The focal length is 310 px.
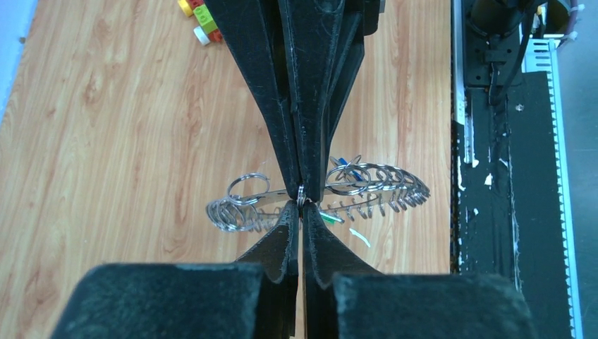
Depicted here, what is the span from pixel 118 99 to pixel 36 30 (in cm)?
22.7

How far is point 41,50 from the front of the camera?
523mm

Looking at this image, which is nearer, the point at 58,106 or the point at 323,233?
the point at 323,233

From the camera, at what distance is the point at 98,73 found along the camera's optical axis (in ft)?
1.632

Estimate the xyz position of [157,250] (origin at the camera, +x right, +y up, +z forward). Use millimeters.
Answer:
(-205, -109, 423)

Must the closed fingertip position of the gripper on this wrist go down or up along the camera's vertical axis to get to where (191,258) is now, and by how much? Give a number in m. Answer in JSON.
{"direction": "down", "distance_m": 0.100}

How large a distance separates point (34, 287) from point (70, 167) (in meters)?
0.179

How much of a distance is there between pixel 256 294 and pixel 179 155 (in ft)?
1.490

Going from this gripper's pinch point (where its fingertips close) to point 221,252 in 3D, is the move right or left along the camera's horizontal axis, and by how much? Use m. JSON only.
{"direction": "left", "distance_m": 0.110}

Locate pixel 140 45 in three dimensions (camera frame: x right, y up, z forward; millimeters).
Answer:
(-270, 209, 498)

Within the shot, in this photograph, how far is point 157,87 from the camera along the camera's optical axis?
18.79 inches

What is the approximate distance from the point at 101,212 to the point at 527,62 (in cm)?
63.8

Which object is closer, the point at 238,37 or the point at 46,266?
the point at 238,37

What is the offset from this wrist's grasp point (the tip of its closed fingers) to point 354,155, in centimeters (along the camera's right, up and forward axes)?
(6.9, 4.0, 26.7)

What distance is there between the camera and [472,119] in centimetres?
40.6

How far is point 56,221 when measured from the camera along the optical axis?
45.2 cm

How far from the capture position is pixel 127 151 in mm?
461

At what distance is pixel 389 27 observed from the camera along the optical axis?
1.471 ft

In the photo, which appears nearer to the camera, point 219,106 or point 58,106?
point 219,106

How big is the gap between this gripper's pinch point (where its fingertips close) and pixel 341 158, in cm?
27.3

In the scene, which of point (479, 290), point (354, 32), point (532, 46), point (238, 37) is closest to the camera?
point (479, 290)

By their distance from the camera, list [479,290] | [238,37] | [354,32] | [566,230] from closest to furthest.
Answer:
1. [479,290]
2. [238,37]
3. [354,32]
4. [566,230]

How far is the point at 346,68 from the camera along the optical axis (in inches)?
5.67

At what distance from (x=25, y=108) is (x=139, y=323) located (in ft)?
2.175

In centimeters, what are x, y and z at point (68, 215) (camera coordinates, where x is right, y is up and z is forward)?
(-35.3, -6.5, 45.2)

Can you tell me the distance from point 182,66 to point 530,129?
1.660 ft

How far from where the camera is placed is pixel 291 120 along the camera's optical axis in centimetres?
11.2
